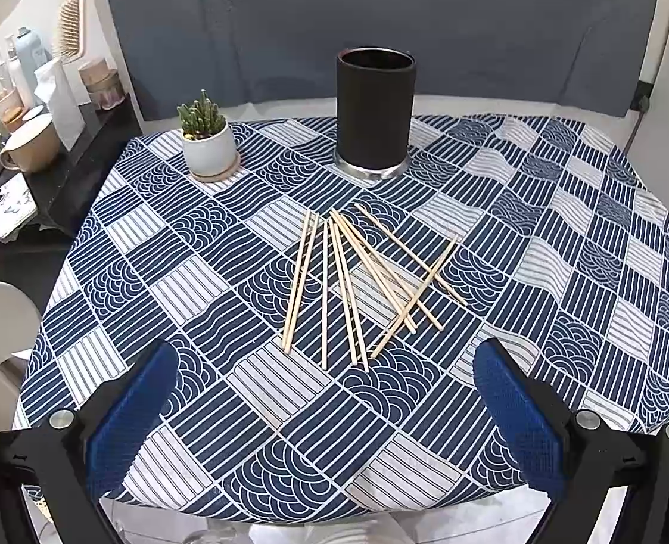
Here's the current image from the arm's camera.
lens-to-upright black cylindrical holder located at (375,114) distance (cm) ... 43.4
nearest pick (the surface at (488,73), the small potted cactus located at (207,143)) ... small potted cactus located at (207,143)
d(the blue-and-white patterned tablecloth located at (563,239), the upright black cylindrical holder located at (375,114)) (cm) ... 30.6
nearer of the surface at (390,317) and the blue-and-white patterned tablecloth located at (563,239) ... surface at (390,317)
camera depth of the surface at (332,396) (cm) ... 32.1
the surface at (432,146) z distance from camera (cm) ... 55.7
